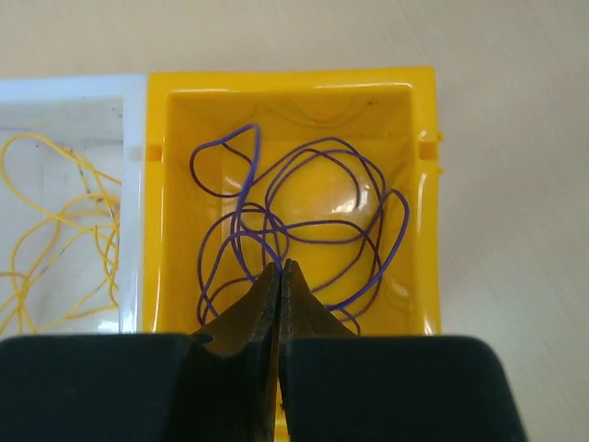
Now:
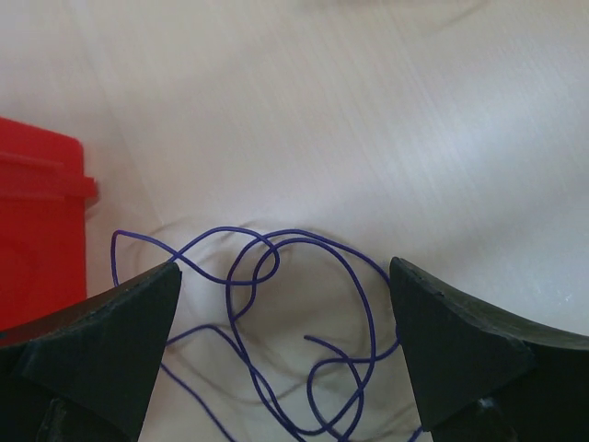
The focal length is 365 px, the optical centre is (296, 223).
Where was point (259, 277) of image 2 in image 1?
out of view
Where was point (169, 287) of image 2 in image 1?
on the gripper
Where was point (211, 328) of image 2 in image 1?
out of view
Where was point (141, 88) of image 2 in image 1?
out of view
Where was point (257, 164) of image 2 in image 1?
out of view
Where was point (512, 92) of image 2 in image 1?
out of view
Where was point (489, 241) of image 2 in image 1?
out of view
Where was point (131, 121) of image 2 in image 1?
out of view
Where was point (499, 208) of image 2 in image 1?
out of view
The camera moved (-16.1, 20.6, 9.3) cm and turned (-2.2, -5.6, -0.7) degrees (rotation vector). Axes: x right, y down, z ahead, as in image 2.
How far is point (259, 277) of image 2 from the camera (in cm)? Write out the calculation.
In image 1: out of view, so can't triangulate
Estimated depth ≈ 16.7 cm
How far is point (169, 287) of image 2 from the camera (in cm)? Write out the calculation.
In image 1: it moves with the camera, so can't triangulate
Estimated depth ≈ 13.8 cm
